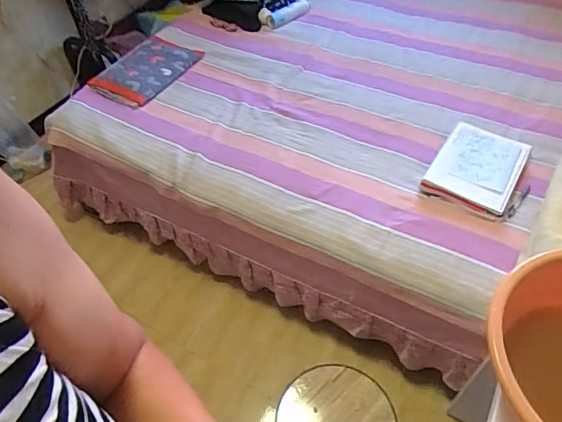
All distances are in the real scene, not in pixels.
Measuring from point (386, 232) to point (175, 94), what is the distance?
918 mm

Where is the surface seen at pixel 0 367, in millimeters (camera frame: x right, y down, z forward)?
(-122, 68, 193)

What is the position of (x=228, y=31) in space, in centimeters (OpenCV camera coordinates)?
(-22.8, -77.9, 192.7)

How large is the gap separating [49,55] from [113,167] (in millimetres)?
1196

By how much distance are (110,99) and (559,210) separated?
4.751 feet

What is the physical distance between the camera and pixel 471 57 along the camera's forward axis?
5.293ft

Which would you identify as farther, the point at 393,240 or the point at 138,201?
the point at 138,201

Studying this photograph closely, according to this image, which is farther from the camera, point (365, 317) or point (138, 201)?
point (138, 201)

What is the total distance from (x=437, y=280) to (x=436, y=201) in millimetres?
230

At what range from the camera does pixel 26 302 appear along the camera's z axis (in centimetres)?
22.0

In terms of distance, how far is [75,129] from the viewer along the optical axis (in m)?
1.483

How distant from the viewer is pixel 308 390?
111.3 cm

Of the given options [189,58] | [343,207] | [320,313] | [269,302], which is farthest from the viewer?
[189,58]

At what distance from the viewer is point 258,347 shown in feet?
4.801

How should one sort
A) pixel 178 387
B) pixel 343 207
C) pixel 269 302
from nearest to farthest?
pixel 178 387 < pixel 343 207 < pixel 269 302

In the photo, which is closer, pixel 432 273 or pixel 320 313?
pixel 432 273

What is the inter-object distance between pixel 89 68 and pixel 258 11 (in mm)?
990

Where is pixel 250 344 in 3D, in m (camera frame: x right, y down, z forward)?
(-0.101, 0.443, 1.472)

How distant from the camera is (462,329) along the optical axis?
1.068 m

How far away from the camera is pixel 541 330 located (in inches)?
26.29

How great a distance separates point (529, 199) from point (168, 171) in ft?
3.440

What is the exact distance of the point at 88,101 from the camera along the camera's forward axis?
1629mm

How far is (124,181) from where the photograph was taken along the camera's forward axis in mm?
1465
